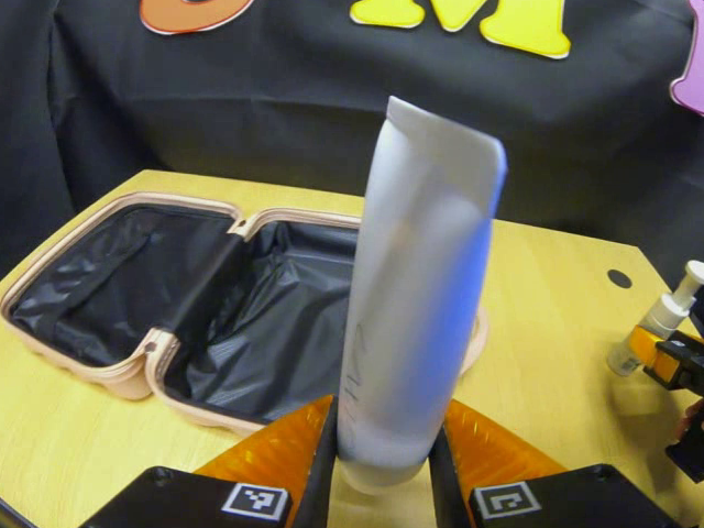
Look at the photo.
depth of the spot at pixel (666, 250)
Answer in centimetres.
55.6 cm
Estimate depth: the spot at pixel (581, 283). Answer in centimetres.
45.8 cm
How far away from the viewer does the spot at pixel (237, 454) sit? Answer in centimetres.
9.1 cm
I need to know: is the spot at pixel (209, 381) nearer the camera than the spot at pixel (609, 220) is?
Yep
